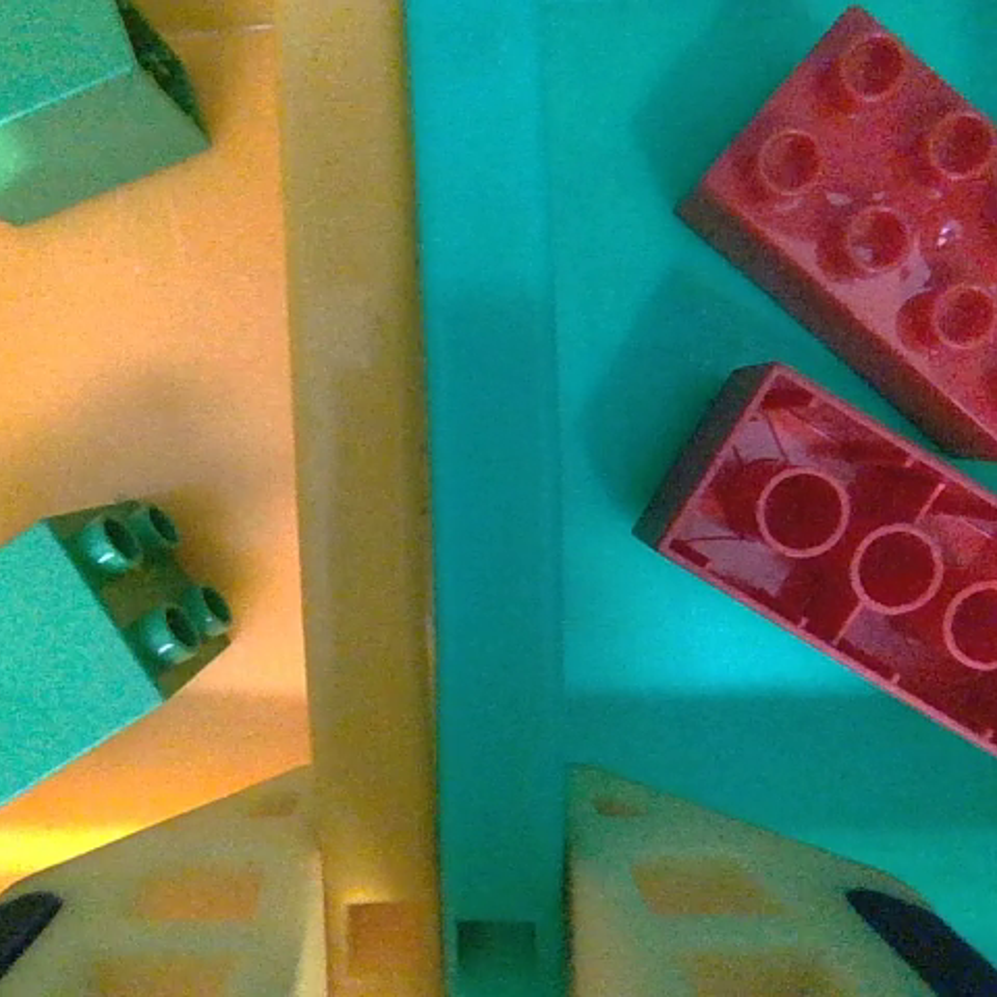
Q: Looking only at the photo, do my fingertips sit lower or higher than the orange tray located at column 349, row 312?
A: lower
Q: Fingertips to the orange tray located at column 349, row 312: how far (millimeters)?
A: 59 mm
